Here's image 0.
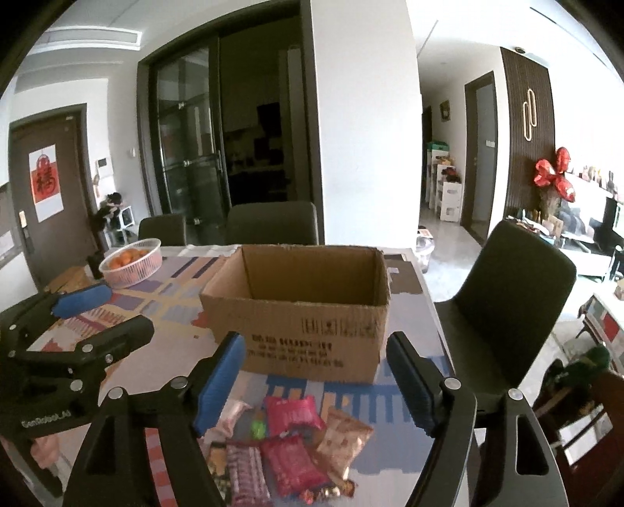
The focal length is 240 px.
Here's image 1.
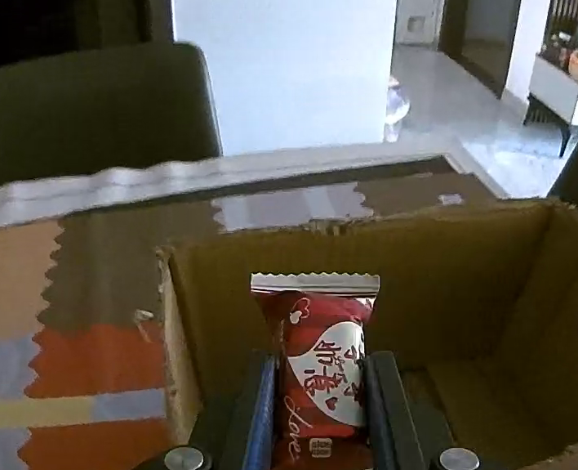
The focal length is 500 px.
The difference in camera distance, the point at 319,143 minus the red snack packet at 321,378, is 1.370 m.
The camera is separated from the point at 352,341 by 0.117 m.
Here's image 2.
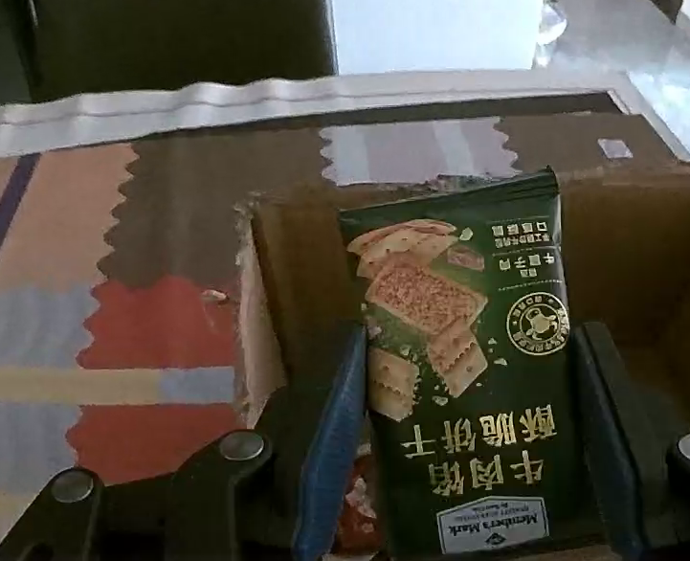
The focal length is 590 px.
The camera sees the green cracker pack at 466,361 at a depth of 0.119 m.
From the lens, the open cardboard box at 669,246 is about 0.253 m away.
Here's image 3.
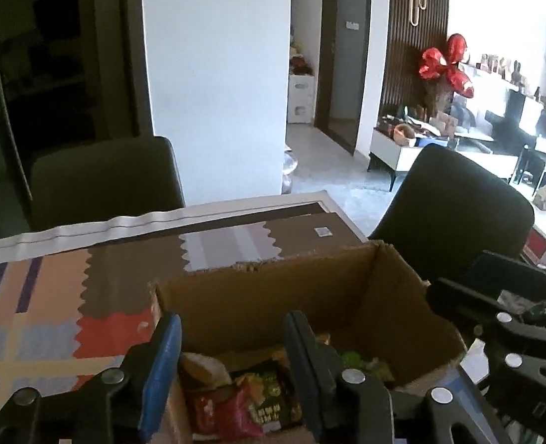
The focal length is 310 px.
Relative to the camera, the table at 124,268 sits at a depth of 0.449 m.
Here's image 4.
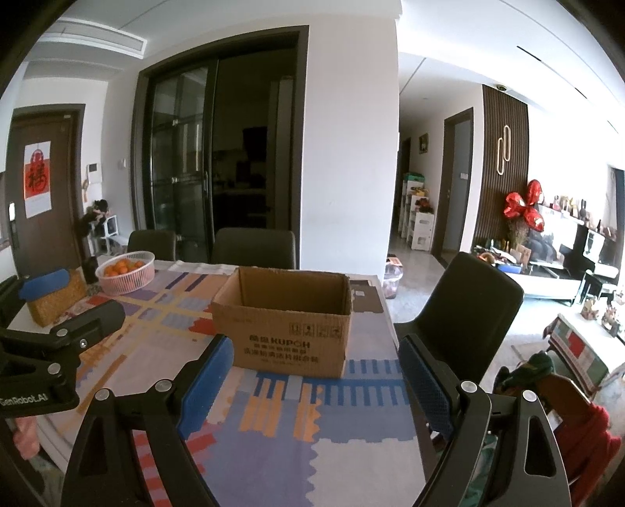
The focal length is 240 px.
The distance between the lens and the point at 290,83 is 1.331 m.
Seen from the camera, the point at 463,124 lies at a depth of 2.374 m.
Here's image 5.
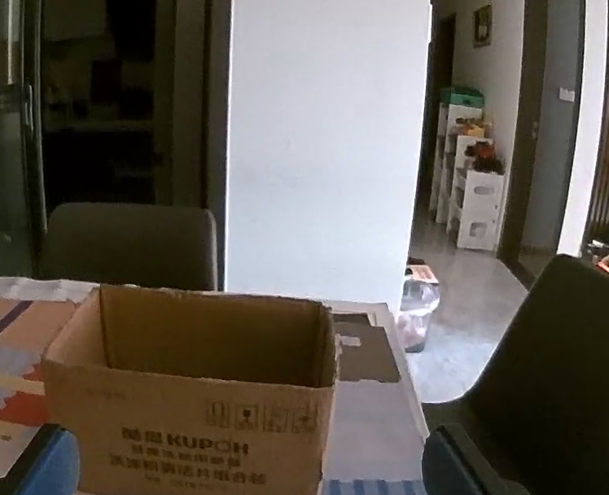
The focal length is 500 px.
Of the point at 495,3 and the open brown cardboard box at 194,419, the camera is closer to the open brown cardboard box at 194,419.
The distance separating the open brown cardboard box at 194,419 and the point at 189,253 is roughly 0.630 m.
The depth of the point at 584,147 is 2.354 m.
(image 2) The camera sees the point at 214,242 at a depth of 0.416 m.
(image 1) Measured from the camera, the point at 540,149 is 2.220 m away.
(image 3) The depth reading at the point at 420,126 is 2.146 m.
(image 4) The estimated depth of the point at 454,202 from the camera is 2.984 m.
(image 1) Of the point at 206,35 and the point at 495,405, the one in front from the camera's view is the point at 495,405.
